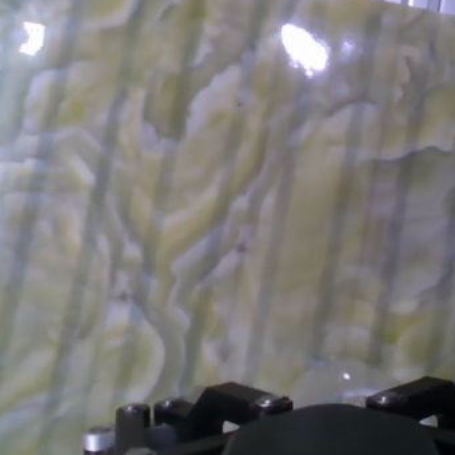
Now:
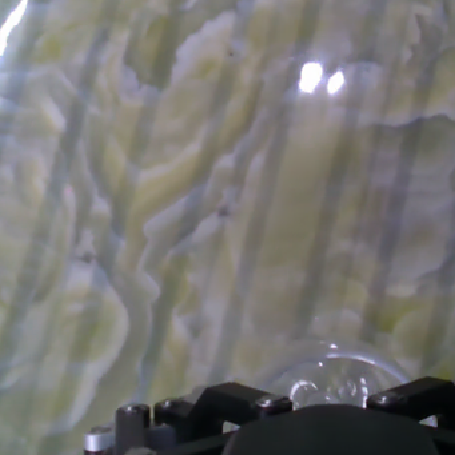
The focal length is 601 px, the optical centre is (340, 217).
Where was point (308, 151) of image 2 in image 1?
[314, 188]
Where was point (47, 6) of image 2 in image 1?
[67, 70]
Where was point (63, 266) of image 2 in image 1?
[102, 306]
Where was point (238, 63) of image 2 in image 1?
[246, 112]
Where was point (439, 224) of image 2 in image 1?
[435, 246]
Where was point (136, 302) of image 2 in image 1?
[171, 333]
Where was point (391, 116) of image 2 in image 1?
[387, 151]
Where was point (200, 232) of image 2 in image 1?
[222, 268]
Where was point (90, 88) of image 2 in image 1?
[113, 145]
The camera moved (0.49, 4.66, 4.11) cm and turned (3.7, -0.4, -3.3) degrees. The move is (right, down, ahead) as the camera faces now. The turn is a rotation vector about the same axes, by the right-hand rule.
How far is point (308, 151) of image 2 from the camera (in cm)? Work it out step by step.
In image 1: (314, 188)
Lens distortion: small
Without the rotation = (314, 188) rotated by (-3.7, 0.4, 3.3) degrees = (319, 225)
Shift in y = 225 - 151 = 74 px
Pixels from centre = 225 - 217 = 8 px
Depth = (focal length · move down - pixels from centre · move ahead) / shift = (601 · 4.66 - 8 · 4.11) / 74 = (2800.66 - 32.88) / 74 = 2767.78 / 74 = 37.4 cm
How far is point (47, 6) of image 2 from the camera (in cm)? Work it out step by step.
In image 1: (67, 70)
Lens distortion: small
Without the rotation = (67, 70) rotated by (-3.7, 0.4, 3.3) degrees = (84, 96)
Shift in y = 96 - 6 = 90 px
Pixels from centre = 96 - 217 = -121 px
Depth = (focal length · move down - pixels from centre · move ahead) / shift = (601 · 4.66 - (-121) · 4.11) / 90 = (2800.66 - (-497.31)) / 90 = 3297.97 / 90 = 36.6 cm
